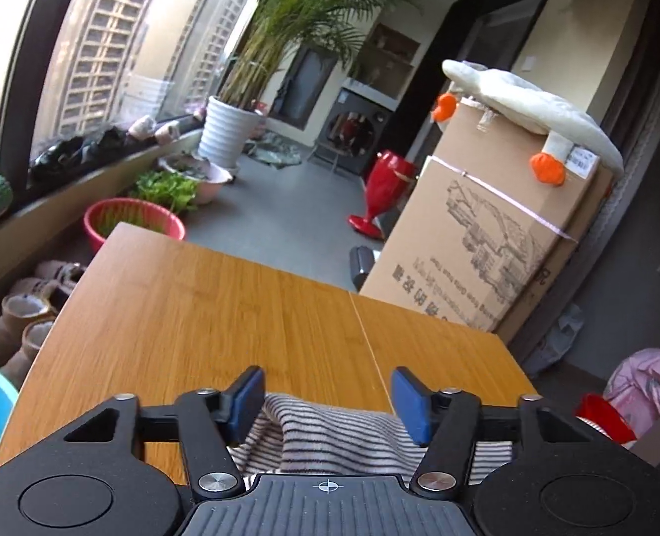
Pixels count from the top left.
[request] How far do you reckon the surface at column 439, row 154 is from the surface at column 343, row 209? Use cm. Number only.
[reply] 159
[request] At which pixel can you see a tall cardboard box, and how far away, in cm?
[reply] column 489, row 250, 86 cm
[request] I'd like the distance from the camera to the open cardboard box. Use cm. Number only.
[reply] not in this picture
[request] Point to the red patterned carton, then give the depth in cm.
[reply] not visible
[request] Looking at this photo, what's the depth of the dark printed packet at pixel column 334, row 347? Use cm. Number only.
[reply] dark printed packet not visible
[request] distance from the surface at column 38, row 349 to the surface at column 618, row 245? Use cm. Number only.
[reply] 224
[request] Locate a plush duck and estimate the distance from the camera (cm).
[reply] column 524, row 105, 71 cm
